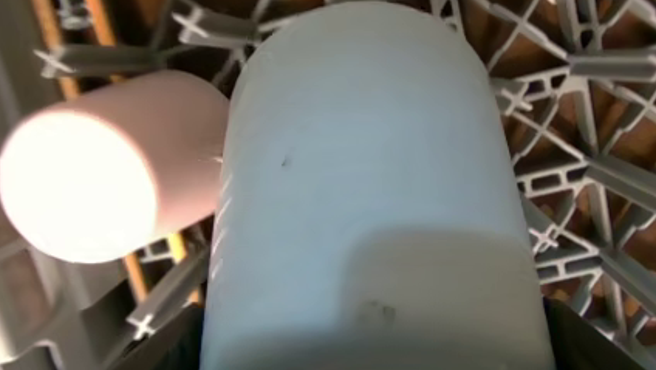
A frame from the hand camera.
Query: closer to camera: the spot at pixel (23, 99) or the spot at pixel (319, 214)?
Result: The spot at pixel (319, 214).
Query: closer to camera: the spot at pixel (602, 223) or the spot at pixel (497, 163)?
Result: The spot at pixel (497, 163).
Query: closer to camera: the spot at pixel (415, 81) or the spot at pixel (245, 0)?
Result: The spot at pixel (415, 81).
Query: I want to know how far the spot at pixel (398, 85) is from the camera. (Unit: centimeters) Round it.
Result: 9 centimetres.
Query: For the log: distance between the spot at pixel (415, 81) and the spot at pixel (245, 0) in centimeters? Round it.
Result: 20 centimetres.
